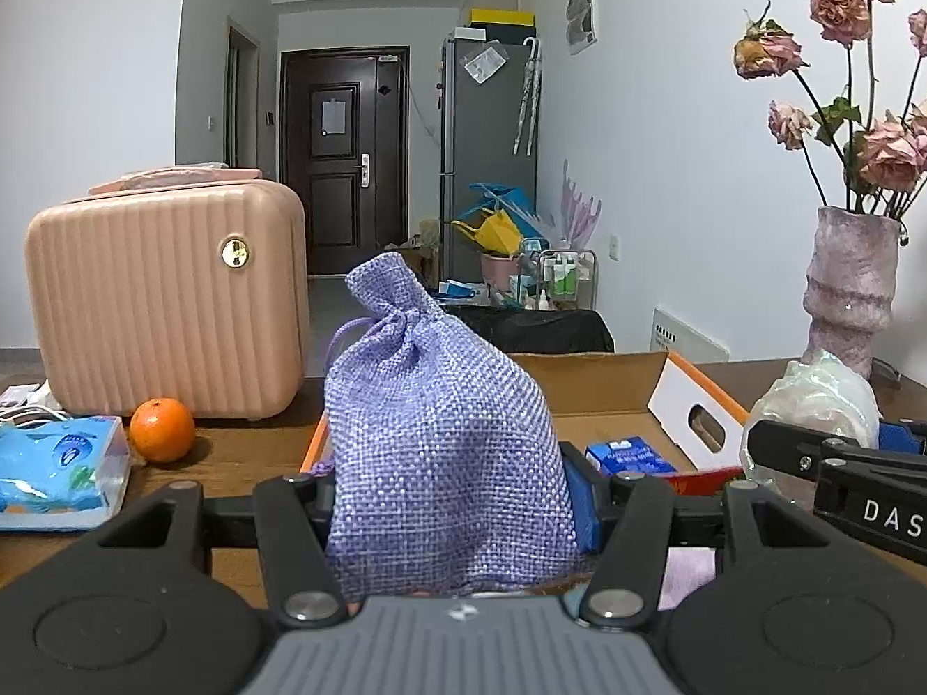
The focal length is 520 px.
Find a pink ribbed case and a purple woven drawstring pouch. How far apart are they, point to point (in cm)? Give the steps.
Pink ribbed case: at (141, 301), depth ≈ 42.4 cm
Purple woven drawstring pouch: at (447, 458), depth ≈ 11.1 cm
Offset across the image ≈ 30.7 cm
Depth offset = 42.4 − 11.1 = 31.3 cm
Straight-line distance = √(offset across the image² + depth offset²) = √(30.7² + 31.3²) = 43.8 cm
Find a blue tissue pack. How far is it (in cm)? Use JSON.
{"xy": [56, 477], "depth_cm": 28.4}
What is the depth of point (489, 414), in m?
0.117
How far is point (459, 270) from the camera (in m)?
3.082
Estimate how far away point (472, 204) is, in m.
2.936
